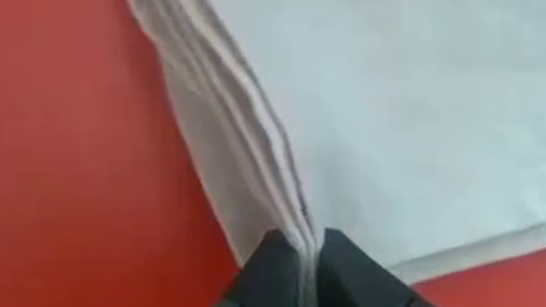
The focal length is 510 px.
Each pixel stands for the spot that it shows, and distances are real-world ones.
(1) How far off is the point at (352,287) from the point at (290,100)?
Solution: 7.2 centimeters
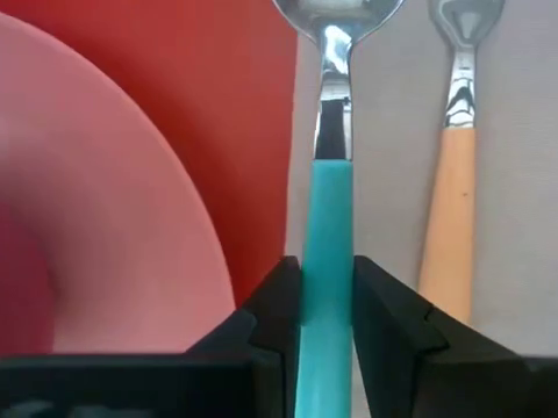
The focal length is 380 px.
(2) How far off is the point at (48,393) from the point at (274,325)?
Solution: 3.6 centimeters
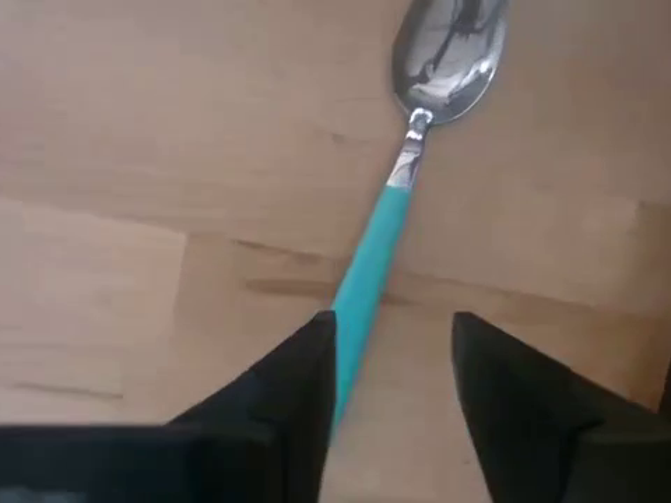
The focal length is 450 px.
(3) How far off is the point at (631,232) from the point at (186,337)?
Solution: 17.7 centimeters
